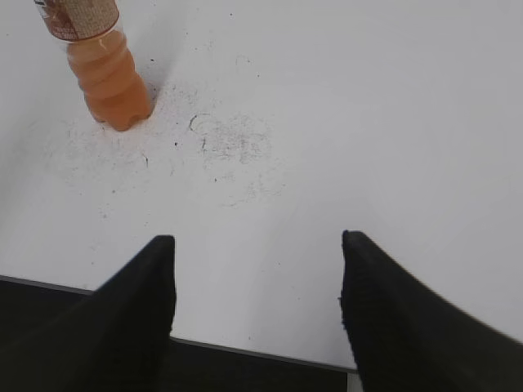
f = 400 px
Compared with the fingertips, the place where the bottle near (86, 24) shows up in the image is higher.
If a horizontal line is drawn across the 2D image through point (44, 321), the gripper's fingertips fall above it.
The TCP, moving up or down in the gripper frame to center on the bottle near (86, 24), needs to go 2.1 in up.
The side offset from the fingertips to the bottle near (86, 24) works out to 4.9 in to the left.
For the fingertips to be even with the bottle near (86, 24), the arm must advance 8.9 in.
